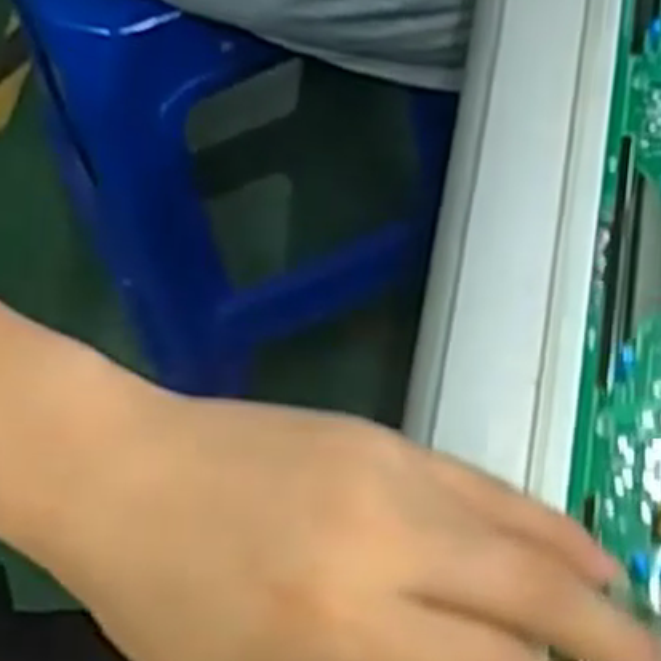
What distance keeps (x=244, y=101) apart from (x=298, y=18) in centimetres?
53.3

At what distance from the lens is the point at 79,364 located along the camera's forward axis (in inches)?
11.97

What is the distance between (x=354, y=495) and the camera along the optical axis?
25.9 cm

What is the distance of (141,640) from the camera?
274 millimetres

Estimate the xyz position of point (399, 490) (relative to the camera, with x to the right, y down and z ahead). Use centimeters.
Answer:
(1.6, 3.8, 26.4)

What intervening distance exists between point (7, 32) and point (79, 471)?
1187mm

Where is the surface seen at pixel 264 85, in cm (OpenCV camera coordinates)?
(-6.5, -25.4, 123.2)

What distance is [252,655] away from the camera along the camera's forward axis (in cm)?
25.6

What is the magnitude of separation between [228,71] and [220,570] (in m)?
0.642

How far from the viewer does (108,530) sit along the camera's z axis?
0.273 meters

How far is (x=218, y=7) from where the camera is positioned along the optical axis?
73.6 cm

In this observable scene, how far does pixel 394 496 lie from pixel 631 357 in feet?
0.350

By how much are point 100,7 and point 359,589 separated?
650 millimetres

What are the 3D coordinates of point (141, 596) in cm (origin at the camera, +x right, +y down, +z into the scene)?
(-4.5, 6.4, 27.1)

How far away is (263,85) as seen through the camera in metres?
1.232

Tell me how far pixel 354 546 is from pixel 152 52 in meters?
0.631

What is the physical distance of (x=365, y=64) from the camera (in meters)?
0.793

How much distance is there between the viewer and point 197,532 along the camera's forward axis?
0.261 metres
